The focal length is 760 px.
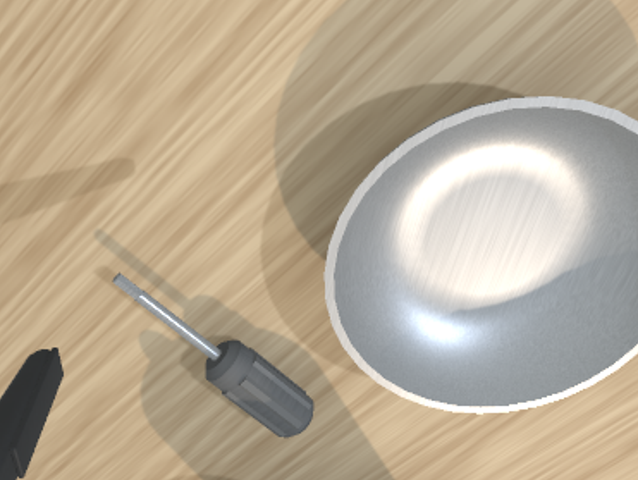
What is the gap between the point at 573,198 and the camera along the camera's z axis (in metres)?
0.255

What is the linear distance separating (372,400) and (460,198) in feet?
0.311

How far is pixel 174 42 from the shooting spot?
0.228 metres

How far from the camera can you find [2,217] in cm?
25.4

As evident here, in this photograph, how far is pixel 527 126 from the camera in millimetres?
235

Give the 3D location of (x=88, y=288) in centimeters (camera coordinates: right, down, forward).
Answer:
(-8.2, 1.7, 27.0)

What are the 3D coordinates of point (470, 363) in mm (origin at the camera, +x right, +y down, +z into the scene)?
(55, 45, 276)

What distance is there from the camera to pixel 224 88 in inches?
9.27

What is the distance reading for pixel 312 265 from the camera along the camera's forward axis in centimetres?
26.9

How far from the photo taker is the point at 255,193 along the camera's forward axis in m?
0.254

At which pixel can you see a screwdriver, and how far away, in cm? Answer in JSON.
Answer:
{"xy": [239, 374], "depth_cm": 27.0}

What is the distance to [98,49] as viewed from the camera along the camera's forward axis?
0.228m

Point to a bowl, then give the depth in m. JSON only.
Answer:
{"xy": [511, 255], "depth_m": 0.265}
